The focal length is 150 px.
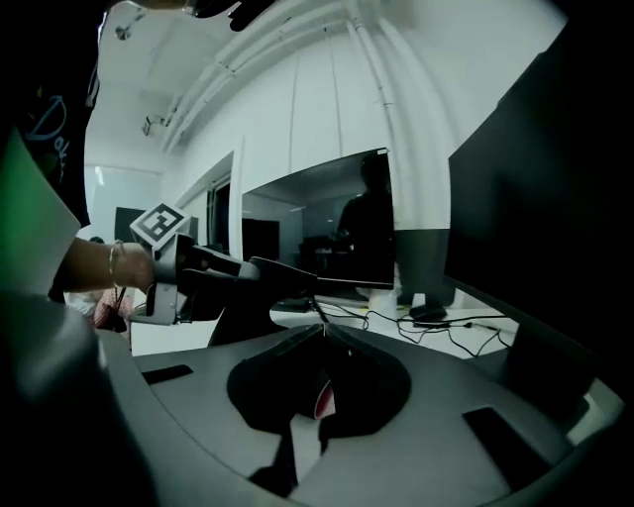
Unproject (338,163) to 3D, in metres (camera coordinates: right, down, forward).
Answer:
(0.045, -0.248, 0.386)

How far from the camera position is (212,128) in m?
1.282

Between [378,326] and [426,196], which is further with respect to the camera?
[426,196]

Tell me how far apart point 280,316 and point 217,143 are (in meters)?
1.797

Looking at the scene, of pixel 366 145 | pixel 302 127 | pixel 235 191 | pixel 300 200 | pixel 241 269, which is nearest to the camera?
pixel 241 269

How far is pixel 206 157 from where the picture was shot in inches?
50.45

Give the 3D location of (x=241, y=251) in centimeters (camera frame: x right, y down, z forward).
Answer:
(-56.4, -0.6, 97.2)

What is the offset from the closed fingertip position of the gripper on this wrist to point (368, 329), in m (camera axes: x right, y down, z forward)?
(0.124, 0.145, 0.245)

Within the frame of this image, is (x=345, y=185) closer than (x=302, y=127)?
Yes

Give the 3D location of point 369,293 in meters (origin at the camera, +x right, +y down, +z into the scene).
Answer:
(0.144, 0.129, 0.443)

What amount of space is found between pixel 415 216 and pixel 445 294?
285mm

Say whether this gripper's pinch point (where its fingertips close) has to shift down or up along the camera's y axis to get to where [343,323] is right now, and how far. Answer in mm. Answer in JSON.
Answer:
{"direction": "down", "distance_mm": 145}

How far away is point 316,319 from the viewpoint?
1.378 feet

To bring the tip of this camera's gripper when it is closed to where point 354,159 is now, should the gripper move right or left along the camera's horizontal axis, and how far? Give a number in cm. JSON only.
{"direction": "right", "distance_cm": 9.3}

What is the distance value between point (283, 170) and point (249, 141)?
0.528m

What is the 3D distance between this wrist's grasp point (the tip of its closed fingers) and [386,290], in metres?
0.316

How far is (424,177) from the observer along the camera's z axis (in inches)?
18.06

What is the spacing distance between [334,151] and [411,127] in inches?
14.10

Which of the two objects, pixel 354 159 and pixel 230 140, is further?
pixel 230 140

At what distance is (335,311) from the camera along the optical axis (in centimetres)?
46.6

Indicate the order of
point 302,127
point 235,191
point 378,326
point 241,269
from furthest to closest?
point 235,191, point 302,127, point 378,326, point 241,269

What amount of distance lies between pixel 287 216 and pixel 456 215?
47.9 centimetres

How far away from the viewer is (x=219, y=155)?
113.1 cm

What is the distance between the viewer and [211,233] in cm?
154.0

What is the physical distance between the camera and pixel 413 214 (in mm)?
487

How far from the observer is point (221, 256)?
17.7 centimetres

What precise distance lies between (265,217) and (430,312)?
0.628 m
